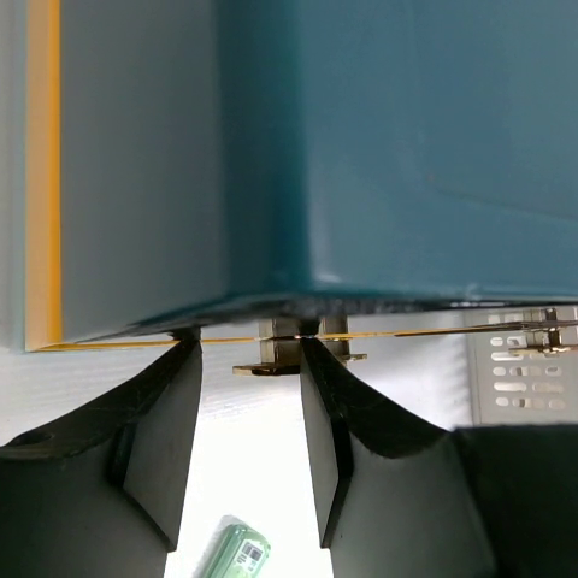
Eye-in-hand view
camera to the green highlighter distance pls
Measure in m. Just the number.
0.260
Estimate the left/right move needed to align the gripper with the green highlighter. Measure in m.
0.007 to the left
